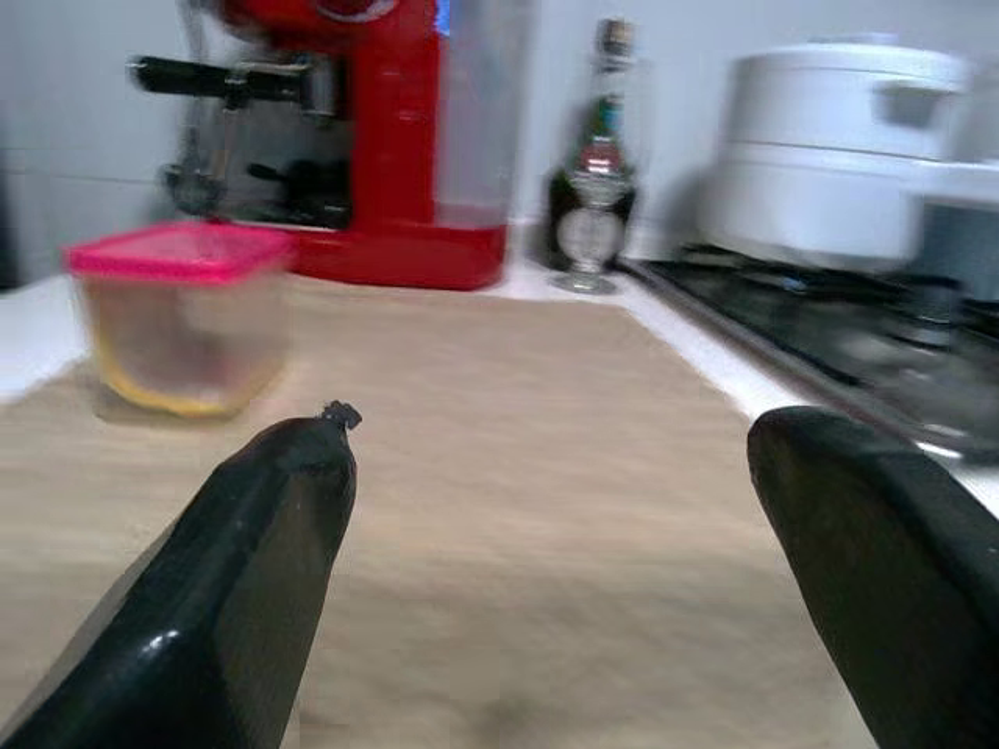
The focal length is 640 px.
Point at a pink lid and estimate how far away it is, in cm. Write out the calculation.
Position in the image: (192, 253)
Edge pixels: (69, 253), (291, 253)
Span in pixels = 291 - 69 = 222 px
Real span ≈ 8.8 cm
Depth = focal length · real span / span in pixels = 640 · 8.8 / 222 = 25.4 cm
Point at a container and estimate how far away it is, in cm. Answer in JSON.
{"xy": [181, 297], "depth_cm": 23.2}
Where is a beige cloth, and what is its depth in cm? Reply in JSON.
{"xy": [559, 573], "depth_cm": 20.4}
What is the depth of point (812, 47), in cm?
49.5
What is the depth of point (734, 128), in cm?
55.4
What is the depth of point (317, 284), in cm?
48.8
